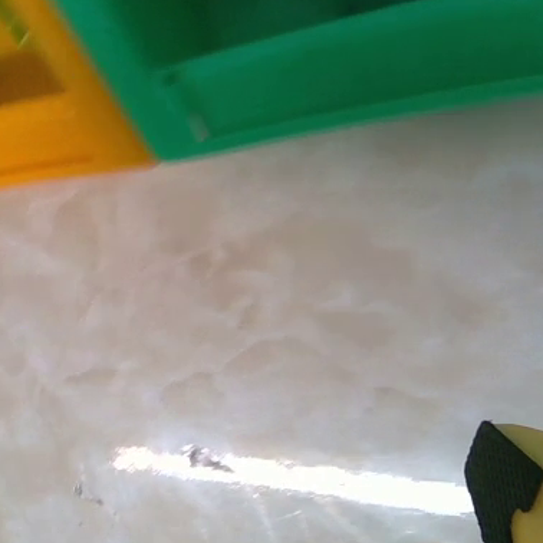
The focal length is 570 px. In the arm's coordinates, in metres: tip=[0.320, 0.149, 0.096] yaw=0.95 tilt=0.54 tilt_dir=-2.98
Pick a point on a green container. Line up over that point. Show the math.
Green container: pixel (400, 48)
Going straight down, the gripper lands at: (324, 335)
Offset right in the picture ~ 0.024 m
Offset up in the picture ~ 0.073 m
Picture right, in the arm's axes = (cos(yaw), sin(yaw)) = (cos(0.95), sin(0.95)) = (0.582, 0.813)
Picture up, in the arm's axes = (-sin(yaw), cos(yaw)) = (-0.813, 0.582)
Move = offset right * picture right + offset up * picture up = 0.024 * (0.582, 0.813) + 0.073 * (-0.813, 0.582) = (-0.045, 0.062) m
New position = tip + move = (0.320, 0.149) + (-0.045, 0.062) = (0.275, 0.211) m
Distance to move = sqrt((-0.045)**2 + 0.062**2) = 0.077 m
Lined up to begin with (within 0.02 m)? 0.077 >= 0.02, so no
